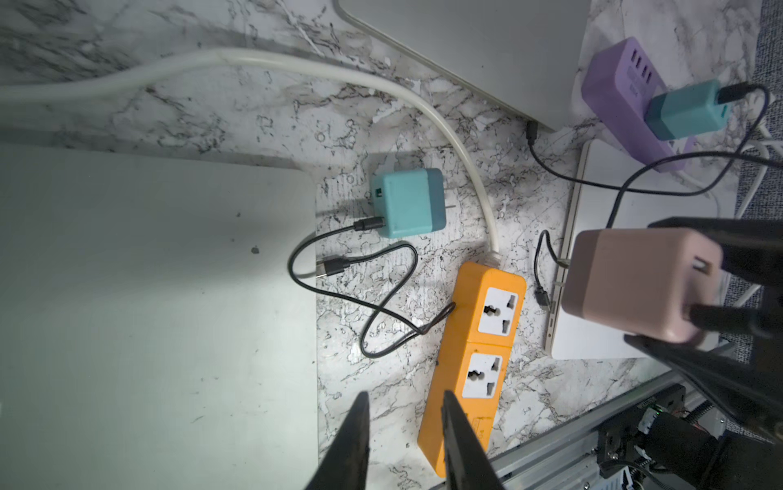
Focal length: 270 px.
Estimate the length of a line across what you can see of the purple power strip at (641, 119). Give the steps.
Physical span ≈ 12.8 cm
Edge pixels: (599, 52), (665, 157)
Span in pixels = √((665 − 599)² + (157 − 52)²) = 124 px
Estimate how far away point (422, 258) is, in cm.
21.5
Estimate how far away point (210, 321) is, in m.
0.150
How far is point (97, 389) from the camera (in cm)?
13.4
